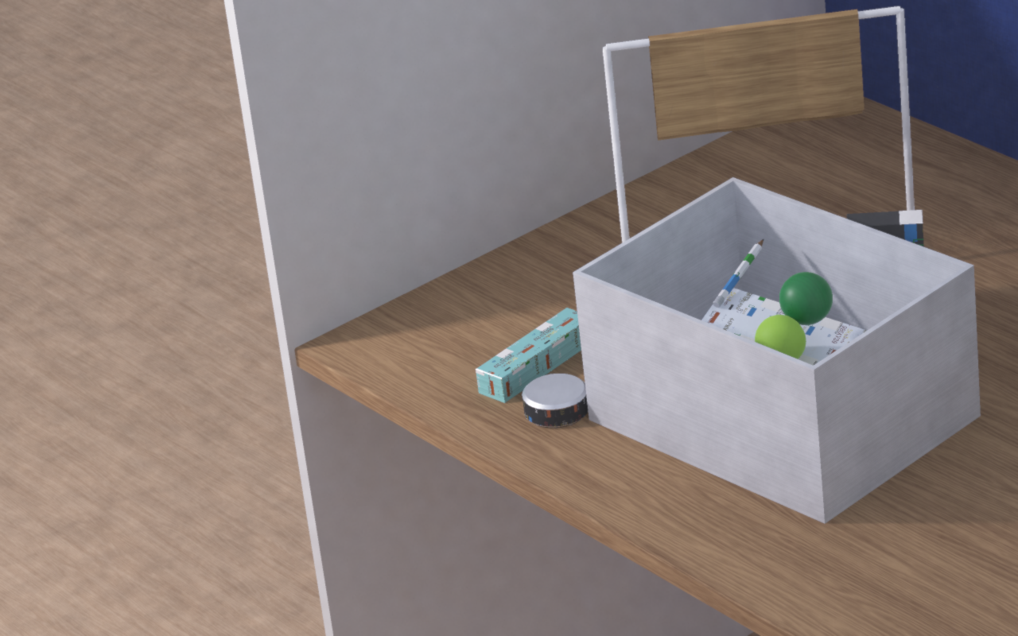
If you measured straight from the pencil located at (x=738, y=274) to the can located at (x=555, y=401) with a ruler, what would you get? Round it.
0.3 m
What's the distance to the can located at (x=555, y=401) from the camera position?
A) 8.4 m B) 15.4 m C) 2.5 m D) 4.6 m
D) 4.6 m
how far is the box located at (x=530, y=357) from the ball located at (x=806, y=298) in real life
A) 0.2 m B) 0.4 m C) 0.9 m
B) 0.4 m
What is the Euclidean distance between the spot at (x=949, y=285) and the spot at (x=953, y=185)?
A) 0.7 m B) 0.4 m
A) 0.7 m
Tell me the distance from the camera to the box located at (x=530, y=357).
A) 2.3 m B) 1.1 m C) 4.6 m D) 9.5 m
C) 4.6 m
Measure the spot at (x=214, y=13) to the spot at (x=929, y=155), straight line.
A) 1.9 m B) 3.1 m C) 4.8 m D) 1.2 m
B) 3.1 m
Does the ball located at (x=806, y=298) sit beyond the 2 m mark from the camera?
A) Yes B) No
A) Yes
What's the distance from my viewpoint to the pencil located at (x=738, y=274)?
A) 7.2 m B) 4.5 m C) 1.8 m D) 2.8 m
B) 4.5 m
